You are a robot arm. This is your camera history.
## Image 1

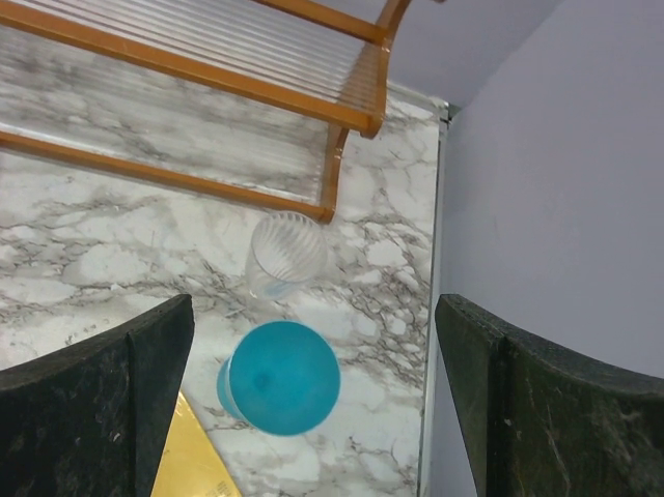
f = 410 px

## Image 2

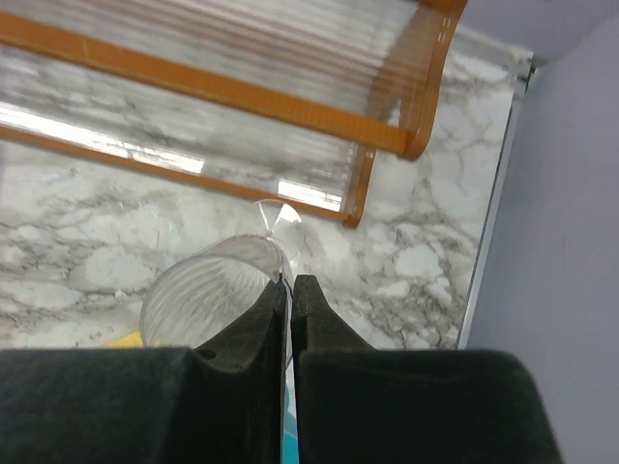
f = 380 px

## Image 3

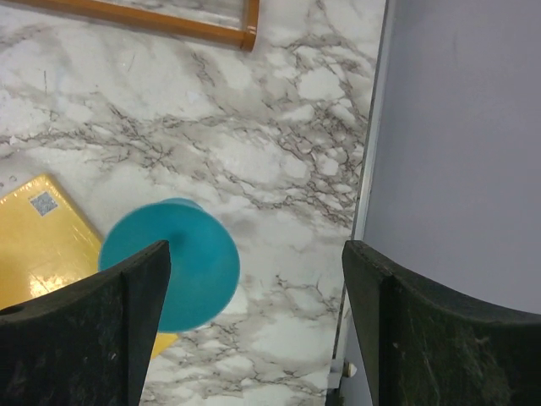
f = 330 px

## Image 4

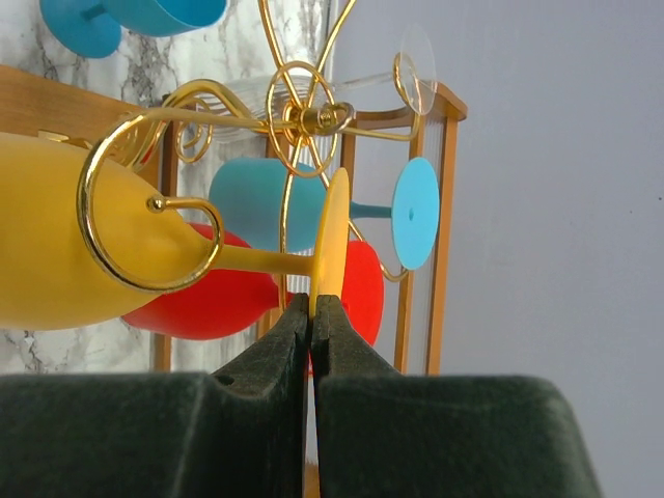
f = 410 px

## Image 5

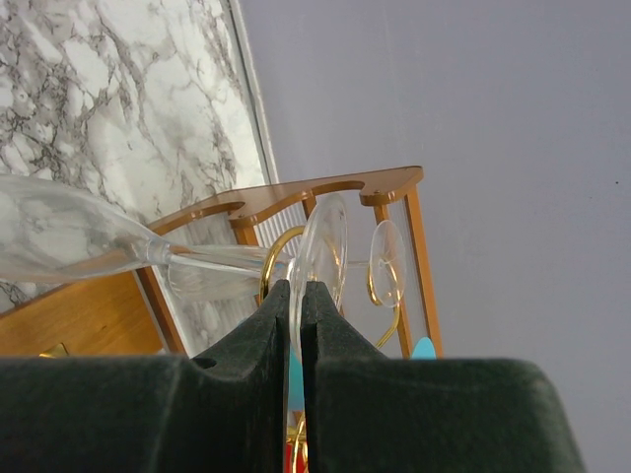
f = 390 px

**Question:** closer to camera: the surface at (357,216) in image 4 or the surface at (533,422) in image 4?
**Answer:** The surface at (533,422) in image 4.

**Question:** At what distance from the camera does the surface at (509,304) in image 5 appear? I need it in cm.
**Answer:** 57.8 centimeters.

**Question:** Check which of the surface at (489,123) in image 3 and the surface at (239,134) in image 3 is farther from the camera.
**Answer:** The surface at (239,134) in image 3.

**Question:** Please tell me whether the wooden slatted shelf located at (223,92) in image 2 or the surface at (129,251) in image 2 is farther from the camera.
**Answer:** The surface at (129,251) in image 2.

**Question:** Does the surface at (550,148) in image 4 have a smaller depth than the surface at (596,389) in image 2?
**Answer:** No.

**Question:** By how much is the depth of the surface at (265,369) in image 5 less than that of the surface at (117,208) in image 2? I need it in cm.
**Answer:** 32.4 centimeters.

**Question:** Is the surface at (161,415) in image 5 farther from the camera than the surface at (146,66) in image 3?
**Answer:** No.

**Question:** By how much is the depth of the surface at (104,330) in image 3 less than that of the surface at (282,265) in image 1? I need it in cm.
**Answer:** 40.5 centimeters.

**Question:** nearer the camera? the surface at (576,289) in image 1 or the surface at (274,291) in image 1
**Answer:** The surface at (576,289) in image 1.

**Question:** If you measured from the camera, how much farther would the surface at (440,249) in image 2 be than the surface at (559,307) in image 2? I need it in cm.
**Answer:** 7.3 centimeters.

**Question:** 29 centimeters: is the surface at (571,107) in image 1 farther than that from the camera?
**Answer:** Yes.

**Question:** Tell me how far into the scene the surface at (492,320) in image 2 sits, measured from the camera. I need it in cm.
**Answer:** 45.8 centimeters.

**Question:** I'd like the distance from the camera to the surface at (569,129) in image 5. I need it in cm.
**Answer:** 47.0 centimeters.

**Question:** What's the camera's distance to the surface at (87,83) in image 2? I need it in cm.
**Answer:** 39.6 centimeters.

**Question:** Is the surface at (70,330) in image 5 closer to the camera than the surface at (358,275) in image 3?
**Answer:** No.

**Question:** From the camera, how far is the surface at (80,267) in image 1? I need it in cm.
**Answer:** 42.3 centimeters.

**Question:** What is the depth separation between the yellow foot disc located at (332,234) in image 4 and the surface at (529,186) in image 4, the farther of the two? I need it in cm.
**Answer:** 39.8 centimeters.

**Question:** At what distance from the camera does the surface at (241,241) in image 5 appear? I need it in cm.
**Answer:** 40.0 centimeters.

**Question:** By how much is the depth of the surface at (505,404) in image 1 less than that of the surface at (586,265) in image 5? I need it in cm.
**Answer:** 41.8 centimeters.

